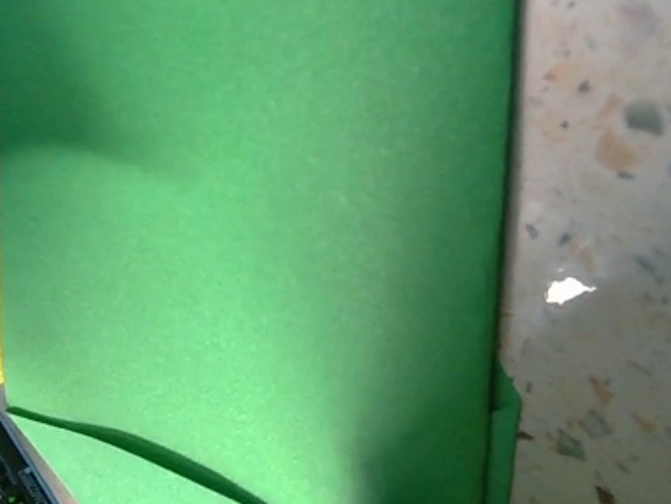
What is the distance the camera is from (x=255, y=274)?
0.292 feet

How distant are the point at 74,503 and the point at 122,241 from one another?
0.919 feet

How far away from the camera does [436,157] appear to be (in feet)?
0.21

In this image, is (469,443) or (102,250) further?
(102,250)

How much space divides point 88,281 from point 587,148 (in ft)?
0.31

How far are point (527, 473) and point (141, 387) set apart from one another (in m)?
0.08

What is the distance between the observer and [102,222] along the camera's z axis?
0.11m

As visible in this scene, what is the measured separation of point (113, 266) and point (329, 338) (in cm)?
5.1

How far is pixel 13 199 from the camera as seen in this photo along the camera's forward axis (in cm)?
13.0

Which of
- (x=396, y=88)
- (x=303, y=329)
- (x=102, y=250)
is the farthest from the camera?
(x=102, y=250)

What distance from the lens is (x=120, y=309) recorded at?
120mm

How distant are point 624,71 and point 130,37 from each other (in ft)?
0.21

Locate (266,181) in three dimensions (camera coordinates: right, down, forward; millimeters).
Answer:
(-8, -8, 81)

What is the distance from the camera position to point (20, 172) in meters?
0.13

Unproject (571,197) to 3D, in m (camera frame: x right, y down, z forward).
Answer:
(0.019, -0.004, 0.056)

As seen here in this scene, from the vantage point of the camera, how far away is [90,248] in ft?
0.39

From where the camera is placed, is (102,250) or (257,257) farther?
(102,250)

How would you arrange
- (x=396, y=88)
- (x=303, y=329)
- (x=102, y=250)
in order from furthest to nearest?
(x=102, y=250)
(x=303, y=329)
(x=396, y=88)

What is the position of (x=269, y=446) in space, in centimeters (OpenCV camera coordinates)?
(-1.0, 2.9, 10.2)

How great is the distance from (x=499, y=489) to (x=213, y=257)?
4.8cm

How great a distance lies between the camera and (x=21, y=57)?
0.12 meters

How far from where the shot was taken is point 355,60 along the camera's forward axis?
65mm

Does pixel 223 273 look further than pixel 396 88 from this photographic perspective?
Yes
